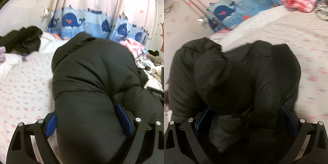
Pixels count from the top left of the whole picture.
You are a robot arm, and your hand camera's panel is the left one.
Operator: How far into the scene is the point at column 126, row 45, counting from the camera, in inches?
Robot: 27.2 inches or so.
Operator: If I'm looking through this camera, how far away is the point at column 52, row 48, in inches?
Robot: About 25.6 inches.
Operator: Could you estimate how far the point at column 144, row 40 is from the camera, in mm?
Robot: The camera is 923 millimeters from the point at column 144, row 40.
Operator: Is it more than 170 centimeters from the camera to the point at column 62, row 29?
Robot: No.
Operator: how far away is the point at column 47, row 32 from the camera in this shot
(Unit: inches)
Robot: I'd say 29.4 inches.
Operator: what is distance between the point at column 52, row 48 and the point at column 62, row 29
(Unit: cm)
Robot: The distance is about 35.3 centimeters.
